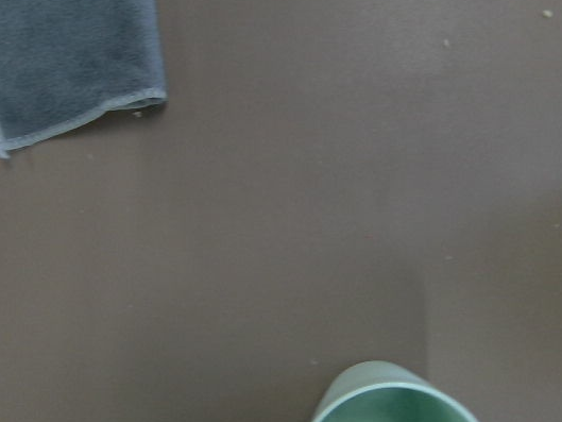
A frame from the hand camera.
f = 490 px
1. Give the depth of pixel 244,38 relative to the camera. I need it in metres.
0.287
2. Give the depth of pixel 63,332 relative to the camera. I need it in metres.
0.285
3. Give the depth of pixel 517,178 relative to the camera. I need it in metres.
0.264
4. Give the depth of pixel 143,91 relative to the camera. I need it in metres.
0.274
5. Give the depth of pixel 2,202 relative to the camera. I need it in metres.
0.295
